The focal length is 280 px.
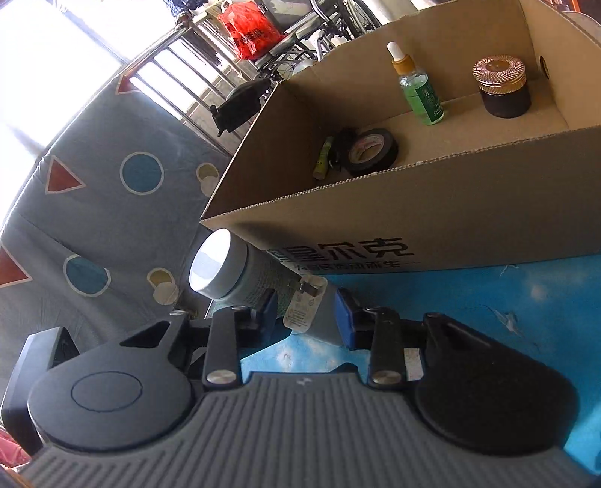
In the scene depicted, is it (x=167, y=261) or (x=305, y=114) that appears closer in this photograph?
(x=305, y=114)

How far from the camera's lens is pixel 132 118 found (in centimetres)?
116.5

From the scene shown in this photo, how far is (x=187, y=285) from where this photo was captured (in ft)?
4.386

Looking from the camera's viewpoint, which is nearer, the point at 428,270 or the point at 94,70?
the point at 428,270

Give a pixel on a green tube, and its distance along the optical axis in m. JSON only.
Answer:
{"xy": [323, 157], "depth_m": 0.371}

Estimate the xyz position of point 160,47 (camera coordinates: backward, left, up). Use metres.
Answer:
(-1.284, 0.883, 1.123)

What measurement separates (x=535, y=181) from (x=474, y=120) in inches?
7.92

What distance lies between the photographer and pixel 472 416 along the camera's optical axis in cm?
3.9

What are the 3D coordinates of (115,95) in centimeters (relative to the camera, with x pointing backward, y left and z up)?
(-109.0, 98.2, 70.5)

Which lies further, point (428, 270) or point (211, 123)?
point (211, 123)

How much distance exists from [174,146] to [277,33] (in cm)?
80.1

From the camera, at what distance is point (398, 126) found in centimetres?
32.3

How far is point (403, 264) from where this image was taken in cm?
20.9

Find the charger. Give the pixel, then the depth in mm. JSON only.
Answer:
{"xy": [302, 300], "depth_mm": 210}

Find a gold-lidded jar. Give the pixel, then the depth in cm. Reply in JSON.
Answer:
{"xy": [501, 86], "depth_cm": 19.5}

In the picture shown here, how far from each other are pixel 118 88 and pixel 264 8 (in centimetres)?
101.8

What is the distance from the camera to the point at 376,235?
7.08 inches

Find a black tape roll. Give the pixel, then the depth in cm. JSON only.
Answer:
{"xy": [370, 150], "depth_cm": 32.8}

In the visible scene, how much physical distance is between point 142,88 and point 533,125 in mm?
1688

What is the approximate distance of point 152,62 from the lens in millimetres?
1272

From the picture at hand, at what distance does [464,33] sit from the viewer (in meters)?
0.202

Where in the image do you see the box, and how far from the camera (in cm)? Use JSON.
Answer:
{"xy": [450, 210], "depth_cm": 13.3}

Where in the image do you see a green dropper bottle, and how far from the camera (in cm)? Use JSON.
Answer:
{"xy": [420, 94], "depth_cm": 26.0}
